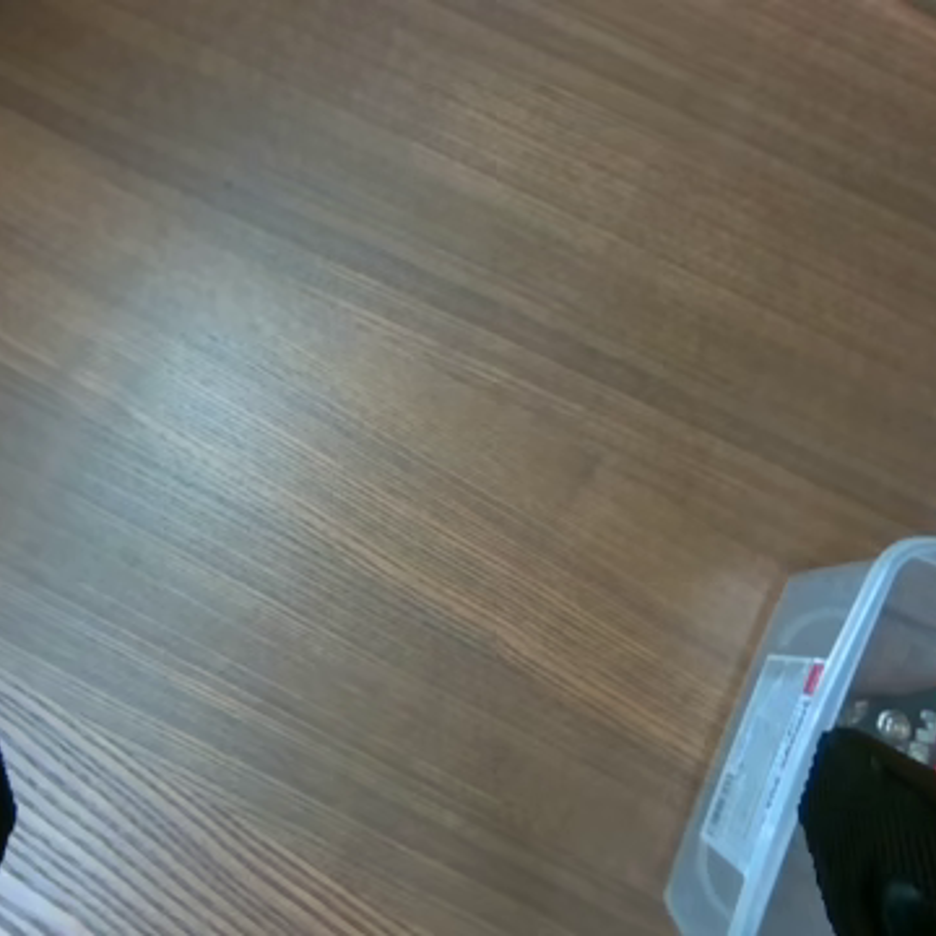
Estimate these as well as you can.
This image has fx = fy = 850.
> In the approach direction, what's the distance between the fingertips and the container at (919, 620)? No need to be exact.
0.24 m
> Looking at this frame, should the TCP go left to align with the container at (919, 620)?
No
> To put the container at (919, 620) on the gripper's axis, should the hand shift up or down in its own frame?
Down
